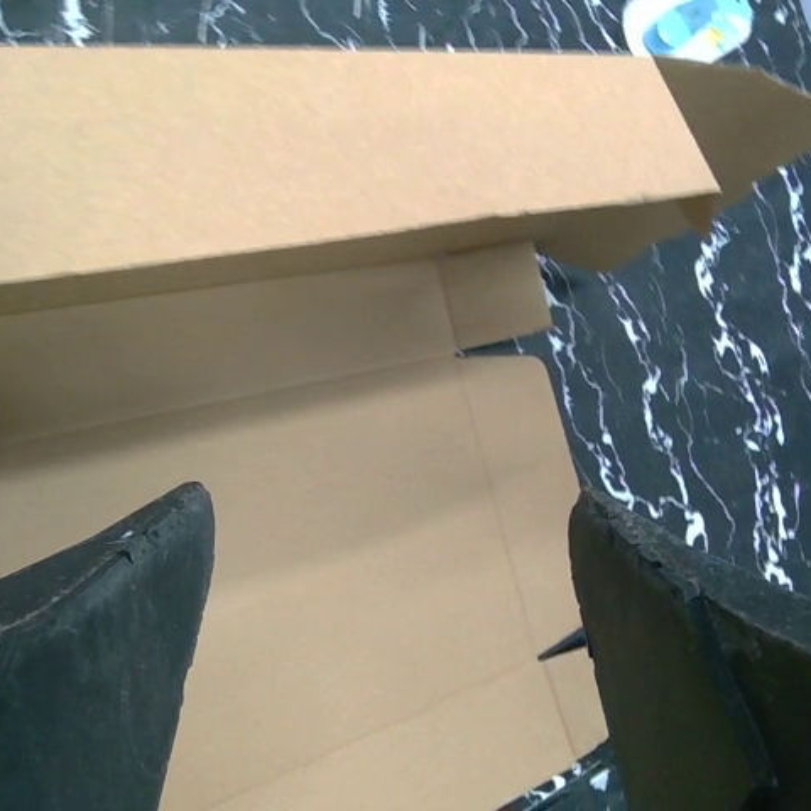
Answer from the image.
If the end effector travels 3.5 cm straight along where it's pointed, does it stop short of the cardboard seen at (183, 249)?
Yes.
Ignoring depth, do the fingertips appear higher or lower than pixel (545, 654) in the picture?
Higher.
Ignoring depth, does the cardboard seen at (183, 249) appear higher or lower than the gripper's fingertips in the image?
Higher.
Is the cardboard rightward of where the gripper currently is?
No.
